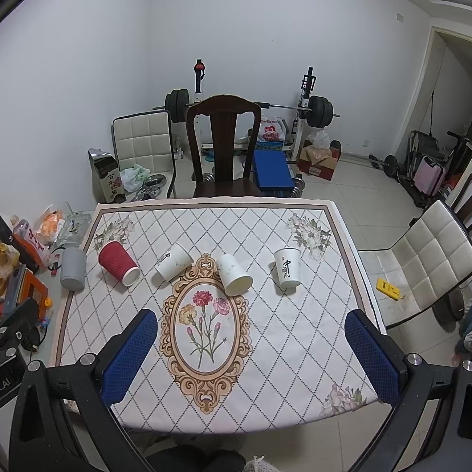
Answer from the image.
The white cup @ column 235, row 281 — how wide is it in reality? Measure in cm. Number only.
5.8
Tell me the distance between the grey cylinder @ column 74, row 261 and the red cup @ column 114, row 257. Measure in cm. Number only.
14.8
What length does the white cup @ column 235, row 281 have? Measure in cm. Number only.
10.2
